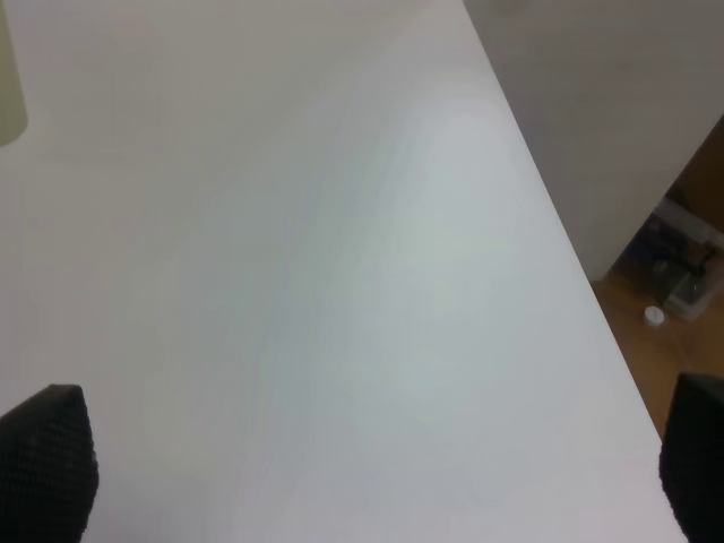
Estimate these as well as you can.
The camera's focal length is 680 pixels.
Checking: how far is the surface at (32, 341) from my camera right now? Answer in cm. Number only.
32.5
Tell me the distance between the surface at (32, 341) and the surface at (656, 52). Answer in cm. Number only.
69.7
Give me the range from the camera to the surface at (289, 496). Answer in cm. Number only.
28.1
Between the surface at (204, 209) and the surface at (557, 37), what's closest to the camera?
surface at (204, 209)
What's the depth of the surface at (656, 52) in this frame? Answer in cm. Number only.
75.1
